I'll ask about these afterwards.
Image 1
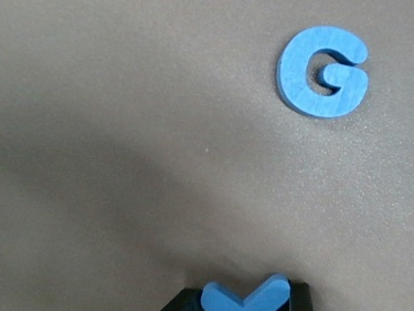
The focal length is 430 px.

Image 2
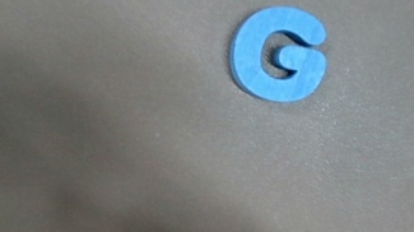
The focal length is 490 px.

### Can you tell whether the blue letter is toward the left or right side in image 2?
Right.

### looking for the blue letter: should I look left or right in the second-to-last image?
Right.

